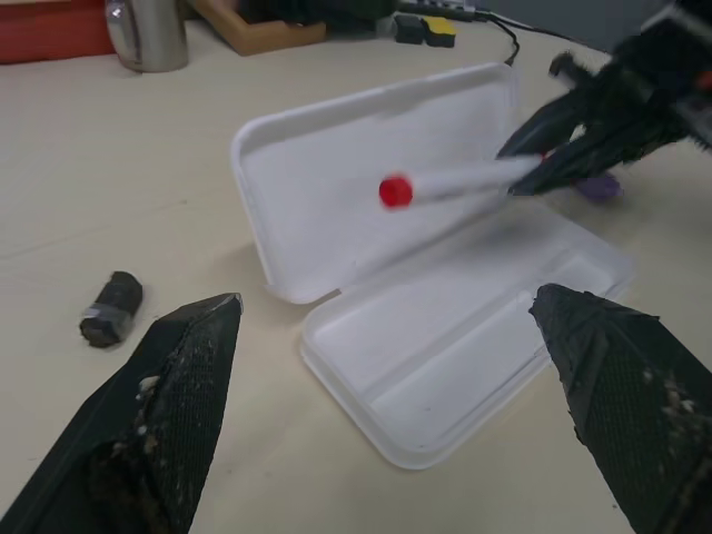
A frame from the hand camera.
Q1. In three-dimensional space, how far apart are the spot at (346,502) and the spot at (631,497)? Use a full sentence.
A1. The spot at (346,502) and the spot at (631,497) are 125 millimetres apart.

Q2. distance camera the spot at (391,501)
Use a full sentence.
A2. From the lens, the spot at (391,501) is about 172 millimetres away.

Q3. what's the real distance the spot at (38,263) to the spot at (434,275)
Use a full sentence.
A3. The spot at (38,263) and the spot at (434,275) are 229 millimetres apart.

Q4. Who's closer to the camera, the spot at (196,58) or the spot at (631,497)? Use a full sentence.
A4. Measured from the camera, the closer of the spot at (196,58) and the spot at (631,497) is the spot at (631,497).

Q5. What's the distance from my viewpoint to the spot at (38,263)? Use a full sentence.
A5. Along the camera's viewing axis, the spot at (38,263) is 250 millimetres out.

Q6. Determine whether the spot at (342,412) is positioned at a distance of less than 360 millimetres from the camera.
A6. yep

